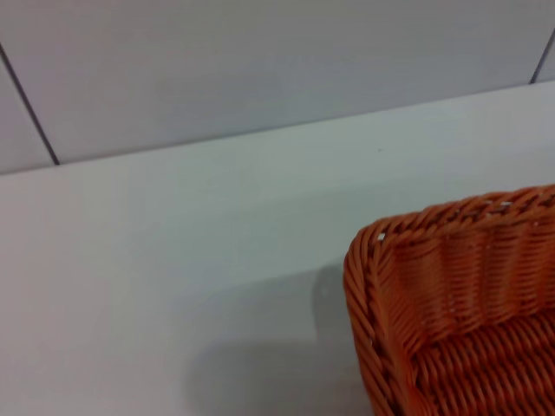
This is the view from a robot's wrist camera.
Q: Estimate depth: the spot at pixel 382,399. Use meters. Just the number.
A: 0.214
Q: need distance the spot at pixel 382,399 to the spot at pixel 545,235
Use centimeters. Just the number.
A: 15.2
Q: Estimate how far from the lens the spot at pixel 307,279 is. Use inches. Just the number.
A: 13.9
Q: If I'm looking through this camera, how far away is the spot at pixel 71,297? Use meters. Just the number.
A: 0.350
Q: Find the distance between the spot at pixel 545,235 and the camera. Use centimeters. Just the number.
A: 30.0
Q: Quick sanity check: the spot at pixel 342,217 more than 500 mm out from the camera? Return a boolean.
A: false
